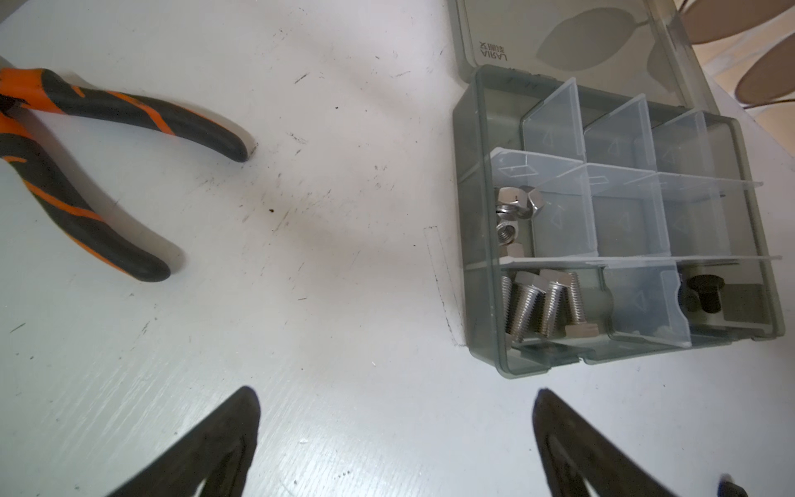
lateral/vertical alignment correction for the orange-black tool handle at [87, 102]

6.7 in to the left / 3.4 in up.

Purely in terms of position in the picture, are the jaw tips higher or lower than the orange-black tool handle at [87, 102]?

Lower.

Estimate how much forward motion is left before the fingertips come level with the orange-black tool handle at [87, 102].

Approx. 4.2 in.

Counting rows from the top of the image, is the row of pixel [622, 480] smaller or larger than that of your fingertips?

Larger.

